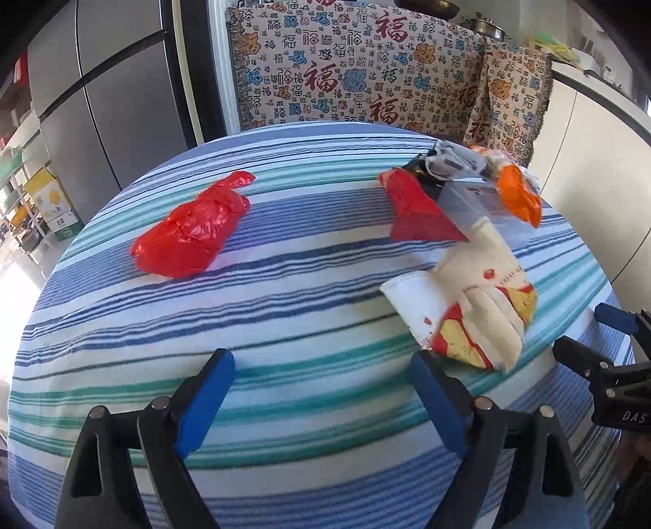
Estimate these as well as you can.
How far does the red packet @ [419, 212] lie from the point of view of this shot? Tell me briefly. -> Close to 129 millimetres.
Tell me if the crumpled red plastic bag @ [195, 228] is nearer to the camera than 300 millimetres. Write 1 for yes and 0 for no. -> 1
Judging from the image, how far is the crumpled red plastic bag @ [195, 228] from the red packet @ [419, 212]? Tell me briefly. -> The distance is about 129 millimetres.
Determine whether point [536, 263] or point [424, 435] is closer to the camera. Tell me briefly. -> I'd say point [424, 435].
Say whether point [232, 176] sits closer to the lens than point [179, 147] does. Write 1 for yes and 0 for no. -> 1
